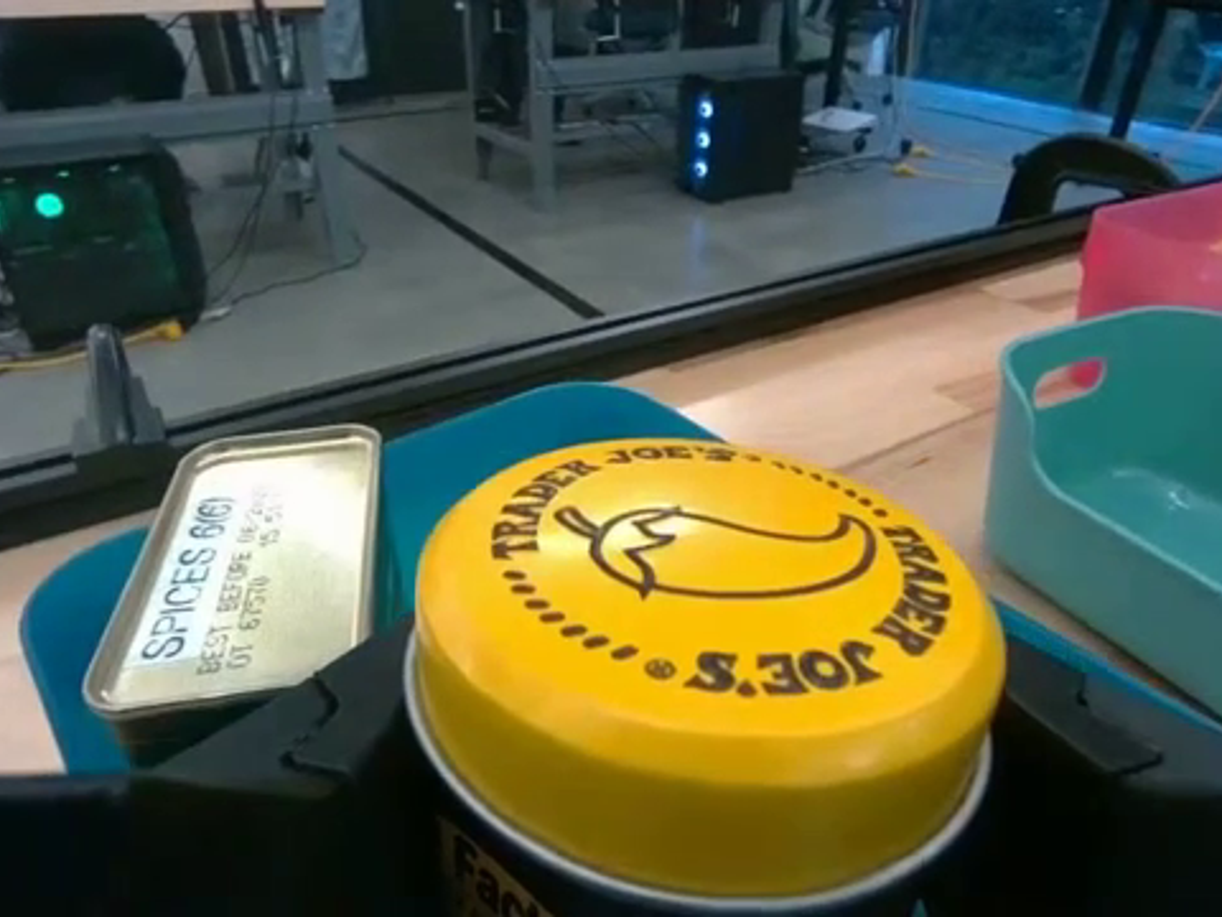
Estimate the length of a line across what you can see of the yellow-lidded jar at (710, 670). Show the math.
Real size ≈ 4.5 cm
Opposite edges: (417, 582), (978, 751)
Size in pixels = √((978 − 417)² + (751 − 582)²) = 586 px
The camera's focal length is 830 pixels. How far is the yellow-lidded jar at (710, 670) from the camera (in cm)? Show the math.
Depth = focal length × real size ÷ size in pixels = 830 × 4.5 ÷ 586 = 6.4 cm
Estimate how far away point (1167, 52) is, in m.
4.055
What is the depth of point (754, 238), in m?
3.191
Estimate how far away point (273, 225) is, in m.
3.211
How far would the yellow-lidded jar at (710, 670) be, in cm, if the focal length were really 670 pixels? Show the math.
Depth = focal length × real size ÷ size in pixels = 670 × 4.5 ÷ 586 = 5.1 cm
